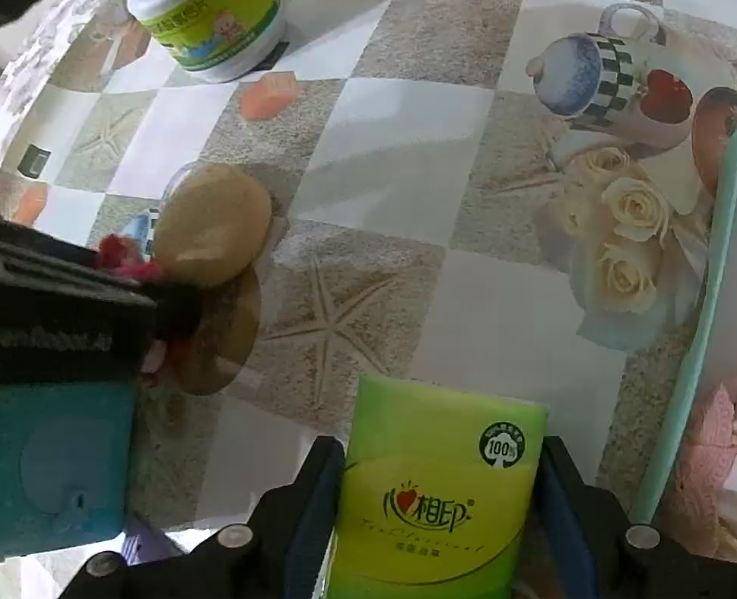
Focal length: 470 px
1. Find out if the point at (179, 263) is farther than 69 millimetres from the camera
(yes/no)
yes
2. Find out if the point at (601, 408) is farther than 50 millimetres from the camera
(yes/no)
yes
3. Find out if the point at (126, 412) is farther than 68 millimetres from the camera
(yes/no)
yes
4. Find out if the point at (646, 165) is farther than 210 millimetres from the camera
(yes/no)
no
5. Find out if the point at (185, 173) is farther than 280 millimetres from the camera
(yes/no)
no
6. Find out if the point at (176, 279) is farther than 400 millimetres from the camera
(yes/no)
no
